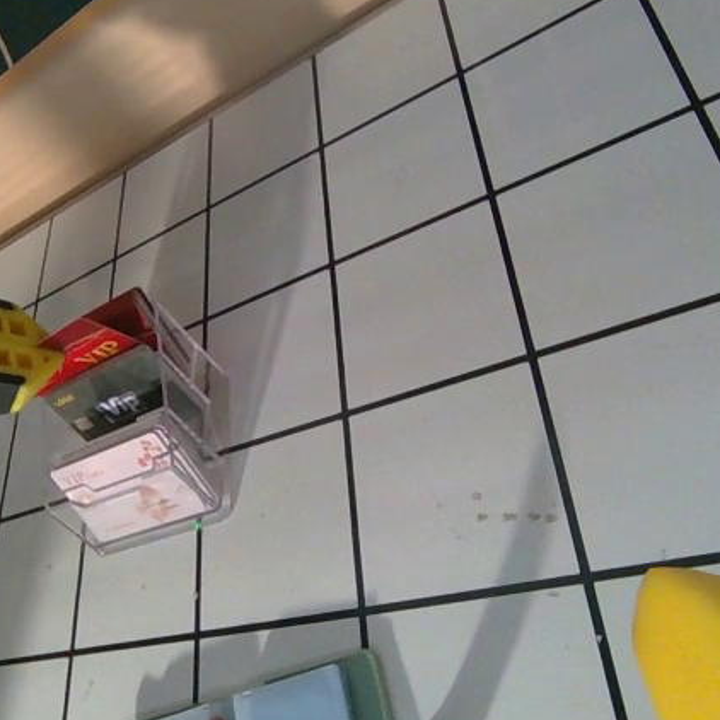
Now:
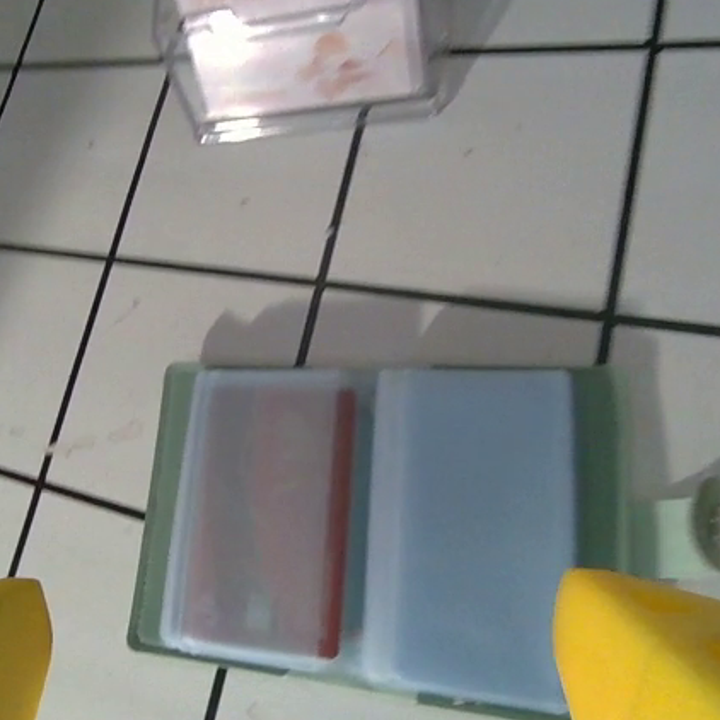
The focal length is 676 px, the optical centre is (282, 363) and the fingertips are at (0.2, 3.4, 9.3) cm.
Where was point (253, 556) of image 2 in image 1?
out of view
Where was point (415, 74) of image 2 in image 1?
[204, 498]
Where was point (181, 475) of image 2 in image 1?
out of view
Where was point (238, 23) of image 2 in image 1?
[92, 491]
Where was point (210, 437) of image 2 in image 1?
out of view
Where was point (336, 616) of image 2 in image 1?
out of view
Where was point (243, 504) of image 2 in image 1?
out of view
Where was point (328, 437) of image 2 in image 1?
out of view
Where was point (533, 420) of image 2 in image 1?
[324, 707]
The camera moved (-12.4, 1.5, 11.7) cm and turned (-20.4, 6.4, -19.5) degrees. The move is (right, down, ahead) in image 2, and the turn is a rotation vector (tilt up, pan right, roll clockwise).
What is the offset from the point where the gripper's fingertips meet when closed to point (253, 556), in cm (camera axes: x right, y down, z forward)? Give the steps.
In image 1: out of view, so can't triangulate
Depth ≈ 22.6 cm
Right of the camera = (x − centre x) × depth ÷ focal length = (253 − 282) × 22.6 ÷ 676 = -1.0 cm
Down from the camera = (y − centre y) × depth ÷ focal length = (556 − 363) × 22.6 ÷ 676 = 6.5 cm
From the fingertips = (right, down, depth) − fingertips = (-1.0, 6.5, 22.6) − (0.2, 3.4, 9.3) = (-1.2, 3.1, 13.3) cm
Between the fingers? no
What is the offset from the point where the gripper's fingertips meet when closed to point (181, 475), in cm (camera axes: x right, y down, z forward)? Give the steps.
In image 1: out of view, so can't triangulate
Depth ≈ 24.6 cm
Right of the camera = (x − centre x) × depth ÷ focal length = (181 − 282) × 24.6 ÷ 676 = -3.7 cm
Down from the camera = (y − centre y) × depth ÷ focal length = (475 − 363) × 24.6 ÷ 676 = 4.1 cm
From the fingertips = (right, down, depth) − fingertips = (-3.7, 4.1, 24.6) − (0.2, 3.4, 9.3) = (-3.9, 0.7, 15.3) cm
Between the fingers? no
